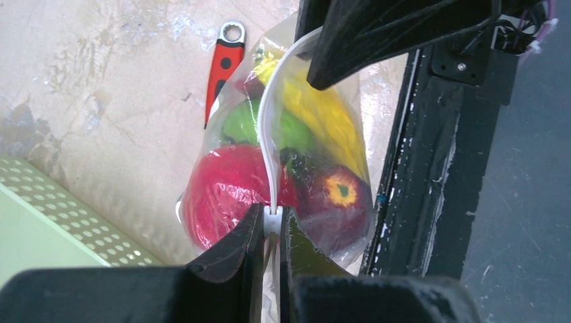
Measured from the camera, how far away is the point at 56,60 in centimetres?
34.0

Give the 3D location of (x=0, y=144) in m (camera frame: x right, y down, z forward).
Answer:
(-0.336, -0.021, 0.335)

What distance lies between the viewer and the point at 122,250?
0.301 metres

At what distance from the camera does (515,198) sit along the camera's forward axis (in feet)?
1.201

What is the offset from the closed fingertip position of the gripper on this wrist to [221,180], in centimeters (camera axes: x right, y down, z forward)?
(-3.1, -1.5, 1.6)

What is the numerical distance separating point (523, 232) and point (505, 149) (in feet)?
0.357

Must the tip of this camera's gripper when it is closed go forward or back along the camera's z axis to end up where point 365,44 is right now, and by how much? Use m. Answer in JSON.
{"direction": "back", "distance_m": 0.022}

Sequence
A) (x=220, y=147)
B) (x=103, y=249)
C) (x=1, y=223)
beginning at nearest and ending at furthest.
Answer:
(x=220, y=147) → (x=103, y=249) → (x=1, y=223)

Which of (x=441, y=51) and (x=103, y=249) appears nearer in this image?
(x=103, y=249)

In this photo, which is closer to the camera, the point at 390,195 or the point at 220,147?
the point at 220,147

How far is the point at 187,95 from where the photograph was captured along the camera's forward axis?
0.350 m

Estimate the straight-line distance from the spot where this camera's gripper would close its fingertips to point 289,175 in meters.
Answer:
0.029

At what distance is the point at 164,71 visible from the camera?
1.143 ft

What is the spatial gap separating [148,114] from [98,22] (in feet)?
0.409

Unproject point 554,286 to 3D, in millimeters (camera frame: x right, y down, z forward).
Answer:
(339, 158, 368)

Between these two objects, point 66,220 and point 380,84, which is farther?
point 380,84

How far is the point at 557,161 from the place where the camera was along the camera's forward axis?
0.370 m

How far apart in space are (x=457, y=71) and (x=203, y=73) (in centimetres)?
31.4

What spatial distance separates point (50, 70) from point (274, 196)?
361mm

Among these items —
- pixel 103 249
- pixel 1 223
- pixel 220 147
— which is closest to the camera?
pixel 220 147

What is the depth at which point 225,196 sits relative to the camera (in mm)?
161

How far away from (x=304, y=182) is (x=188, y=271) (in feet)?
0.474

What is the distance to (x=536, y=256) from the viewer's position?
367 millimetres

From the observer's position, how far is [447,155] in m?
0.362

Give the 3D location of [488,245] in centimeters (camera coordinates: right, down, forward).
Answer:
(25.2, 10.4, 36.3)

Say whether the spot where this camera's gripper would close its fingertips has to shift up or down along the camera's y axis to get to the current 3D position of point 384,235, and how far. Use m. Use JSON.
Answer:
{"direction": "down", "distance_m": 0.066}

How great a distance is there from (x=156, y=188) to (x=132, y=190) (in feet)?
0.091
